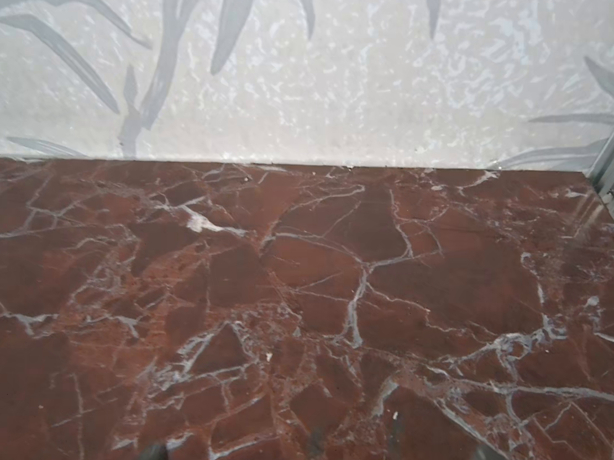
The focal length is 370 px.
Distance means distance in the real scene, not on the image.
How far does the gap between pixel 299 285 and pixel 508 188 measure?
10.59 inches

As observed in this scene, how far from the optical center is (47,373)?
28.5 centimetres

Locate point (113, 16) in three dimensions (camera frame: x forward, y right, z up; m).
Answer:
(0.404, -0.203, 0.207)

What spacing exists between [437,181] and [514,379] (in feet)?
0.73

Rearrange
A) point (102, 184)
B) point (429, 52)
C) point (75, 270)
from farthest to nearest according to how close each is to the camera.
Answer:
1. point (102, 184)
2. point (429, 52)
3. point (75, 270)

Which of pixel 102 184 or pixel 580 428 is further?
pixel 102 184

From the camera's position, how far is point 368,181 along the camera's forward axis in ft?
1.43

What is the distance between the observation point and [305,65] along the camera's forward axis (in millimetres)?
423

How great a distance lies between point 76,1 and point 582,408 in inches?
22.33

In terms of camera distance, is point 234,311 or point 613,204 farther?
point 613,204

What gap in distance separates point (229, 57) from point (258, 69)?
3.4 cm

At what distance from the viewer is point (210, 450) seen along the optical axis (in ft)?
0.81

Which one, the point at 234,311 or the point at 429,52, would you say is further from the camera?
the point at 429,52

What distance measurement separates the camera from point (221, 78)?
17.21 inches

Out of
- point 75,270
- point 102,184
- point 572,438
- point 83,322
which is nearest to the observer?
point 572,438

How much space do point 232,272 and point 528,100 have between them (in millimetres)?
374

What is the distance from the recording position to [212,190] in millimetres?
430

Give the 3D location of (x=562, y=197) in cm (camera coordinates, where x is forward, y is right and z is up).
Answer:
(41.2, 28.4, 3.3)

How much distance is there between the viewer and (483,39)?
392 mm

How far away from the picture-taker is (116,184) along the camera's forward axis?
44.0 cm

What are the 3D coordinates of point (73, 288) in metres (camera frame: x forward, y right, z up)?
(0.340, -0.212, -0.050)

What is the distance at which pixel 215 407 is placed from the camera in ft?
0.87

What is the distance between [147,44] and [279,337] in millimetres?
331
